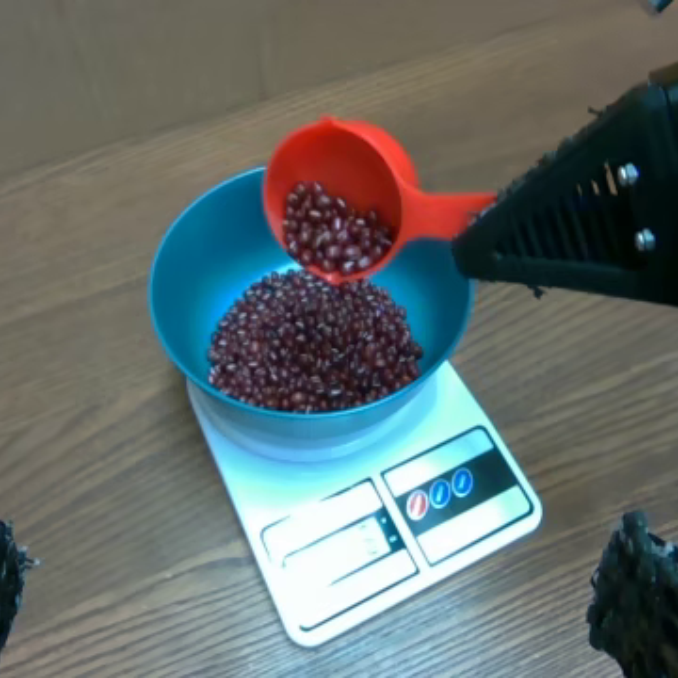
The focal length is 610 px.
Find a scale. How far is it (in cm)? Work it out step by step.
Position in the image: (368, 520)
Edges: (241, 520), (486, 417)
Size in pixels = sqrt((486 - 241)**2 + (520 - 417)**2) = 266 px
True size ~ 15.0 cm
Depth = focal length * true size / size in pixels = 610 * 15.0 / 266 = 34.4 cm
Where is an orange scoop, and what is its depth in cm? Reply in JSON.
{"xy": [343, 153], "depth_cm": 24.0}
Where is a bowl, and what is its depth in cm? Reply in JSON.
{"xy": [217, 251], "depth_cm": 36.5}
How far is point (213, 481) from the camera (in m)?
0.363
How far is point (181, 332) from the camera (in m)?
0.332
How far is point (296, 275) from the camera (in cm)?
38.9
